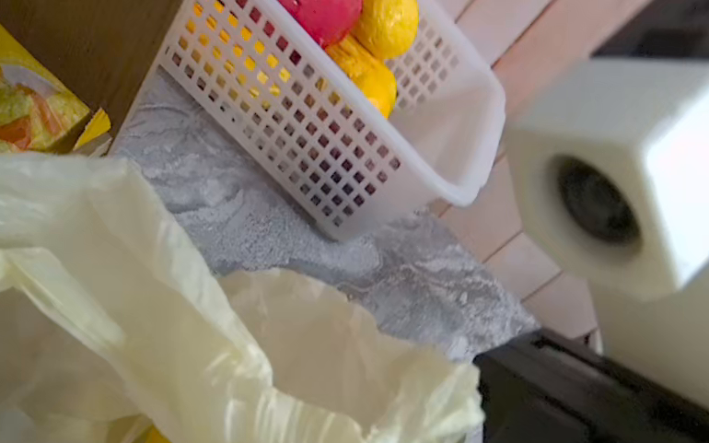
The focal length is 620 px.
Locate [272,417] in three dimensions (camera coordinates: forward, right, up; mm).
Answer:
(114, -16, -36)

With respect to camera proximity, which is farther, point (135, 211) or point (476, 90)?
point (476, 90)

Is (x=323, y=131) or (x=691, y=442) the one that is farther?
(x=323, y=131)

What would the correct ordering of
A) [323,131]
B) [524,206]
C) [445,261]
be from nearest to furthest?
1. [524,206]
2. [323,131]
3. [445,261]

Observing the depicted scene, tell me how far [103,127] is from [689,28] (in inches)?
11.40

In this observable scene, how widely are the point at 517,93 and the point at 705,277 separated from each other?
0.53 metres

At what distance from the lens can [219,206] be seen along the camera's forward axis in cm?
41.6

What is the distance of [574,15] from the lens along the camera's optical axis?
58.7cm

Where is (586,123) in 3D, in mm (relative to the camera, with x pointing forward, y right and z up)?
(104, 37, 13)

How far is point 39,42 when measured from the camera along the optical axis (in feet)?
1.13

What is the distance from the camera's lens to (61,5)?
333mm

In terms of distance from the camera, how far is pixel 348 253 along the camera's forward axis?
0.48 m

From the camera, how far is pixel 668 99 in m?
0.10

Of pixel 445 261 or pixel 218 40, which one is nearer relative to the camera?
pixel 218 40

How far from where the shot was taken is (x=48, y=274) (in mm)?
132

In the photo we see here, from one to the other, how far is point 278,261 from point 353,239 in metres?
0.09

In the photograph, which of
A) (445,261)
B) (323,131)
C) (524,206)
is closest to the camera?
(524,206)

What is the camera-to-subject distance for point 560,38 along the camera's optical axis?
23.49 inches

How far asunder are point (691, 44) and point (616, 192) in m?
0.02

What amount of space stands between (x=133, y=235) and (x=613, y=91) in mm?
97

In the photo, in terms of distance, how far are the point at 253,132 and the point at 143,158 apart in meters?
0.08

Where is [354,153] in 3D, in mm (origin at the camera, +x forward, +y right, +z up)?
(413, -1, 37)

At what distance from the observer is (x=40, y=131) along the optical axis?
0.30m
